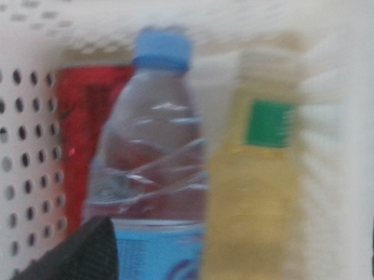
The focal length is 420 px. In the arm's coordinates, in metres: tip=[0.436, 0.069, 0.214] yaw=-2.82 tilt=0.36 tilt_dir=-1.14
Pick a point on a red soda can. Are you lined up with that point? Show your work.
Red soda can: at (86, 130)
Where the gripper would land: (253, 175)
Gap right in the picture ≈ -0.102 m
Gap up in the picture ≈ 0.035 m
Picture right, in the arm's axes = (cos(yaw), sin(yaw)) = (cos(-2.82), sin(-2.82)) = (-0.949, -0.316)
Picture up, in the arm's axes = (-sin(yaw), cos(yaw)) = (0.316, -0.949)
Move = gap right × picture right + gap up × picture up = -0.102 × (-0.949, -0.316) + 0.035 × (0.316, -0.949) = (0.108, -0.001) m
New position = tip + move = (0.436, 0.069) + (0.108, -0.001) = (0.544, 0.068) m
Distance to move = √(0.108² + (-0.001)²) = 0.108 m
Lined up (within 0.02 m)? 0.108 ≥ 0.02, so no
